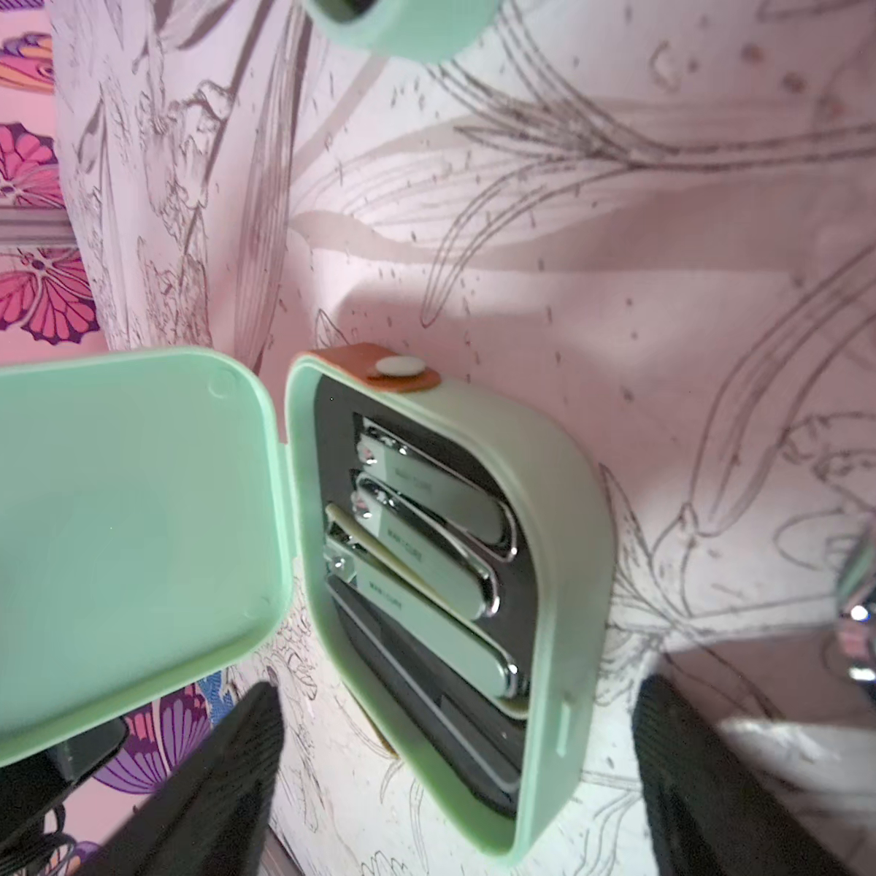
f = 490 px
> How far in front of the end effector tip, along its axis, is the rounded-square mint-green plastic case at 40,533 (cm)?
It's 3.8 cm.
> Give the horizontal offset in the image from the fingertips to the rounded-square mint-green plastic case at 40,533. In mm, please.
109 mm left or so.
